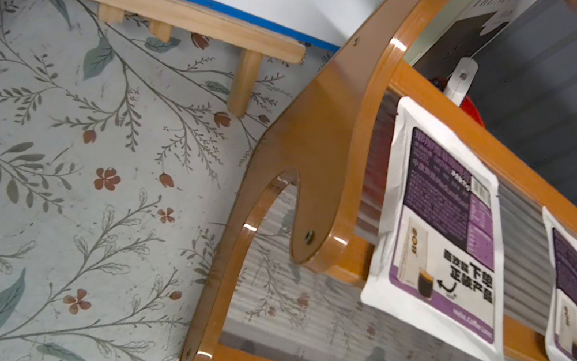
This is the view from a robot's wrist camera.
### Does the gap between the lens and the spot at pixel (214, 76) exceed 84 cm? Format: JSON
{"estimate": false}

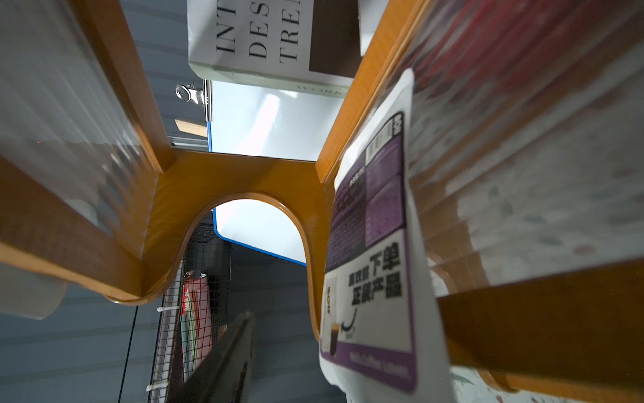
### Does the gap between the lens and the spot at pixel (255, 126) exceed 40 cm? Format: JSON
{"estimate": false}

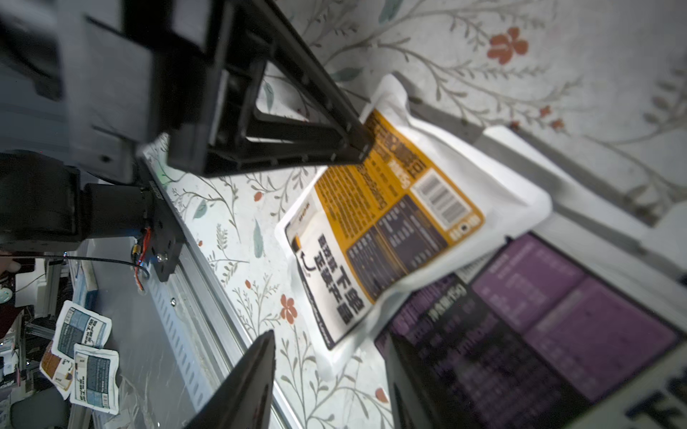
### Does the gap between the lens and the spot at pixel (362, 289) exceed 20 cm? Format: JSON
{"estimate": false}

